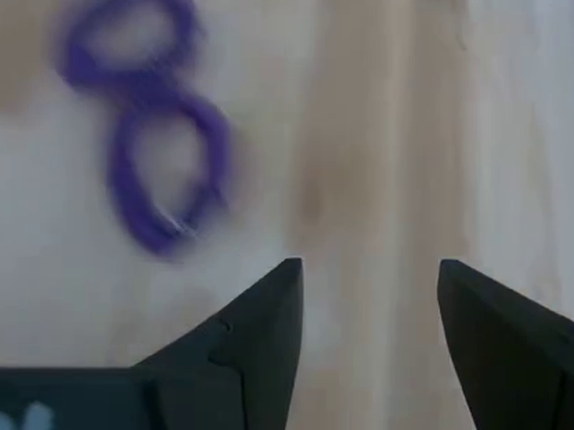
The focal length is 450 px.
The scene depth at the purple spring keychain seen at (154,97) is 15.3 cm.
From the hand's current position, the purple spring keychain seen at (154,97) is to the left.
In the gripper frame, the vertical correction needed to align with the purple spring keychain seen at (154,97) is 3.4 cm up.
